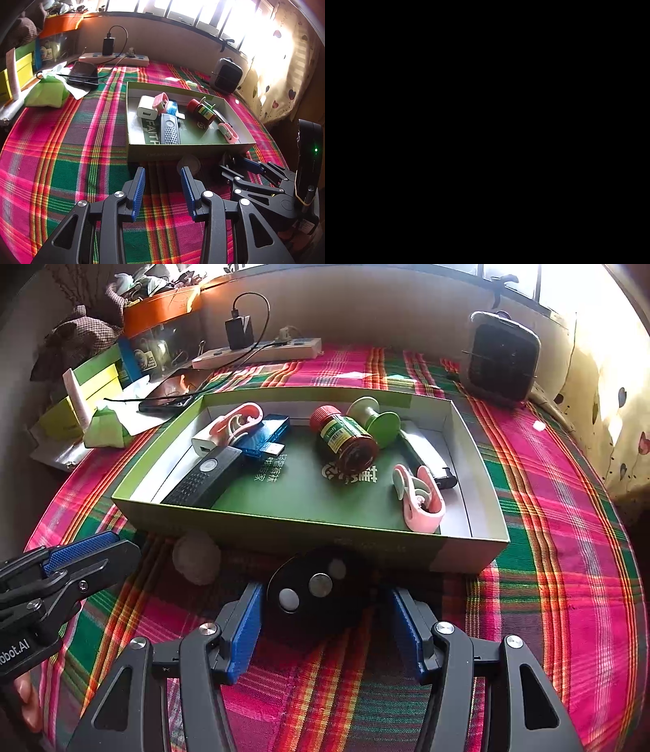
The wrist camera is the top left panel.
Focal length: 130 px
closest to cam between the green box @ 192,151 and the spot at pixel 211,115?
The closer one is the green box @ 192,151.
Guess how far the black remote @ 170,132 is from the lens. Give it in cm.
It's about 16.4 centimeters away.
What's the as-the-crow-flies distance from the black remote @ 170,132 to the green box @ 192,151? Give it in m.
0.039 meters
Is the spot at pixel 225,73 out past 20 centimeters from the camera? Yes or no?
yes
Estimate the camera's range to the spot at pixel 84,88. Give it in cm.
20.8 centimeters from the camera.
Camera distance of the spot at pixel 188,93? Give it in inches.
The depth is 10.1 inches.
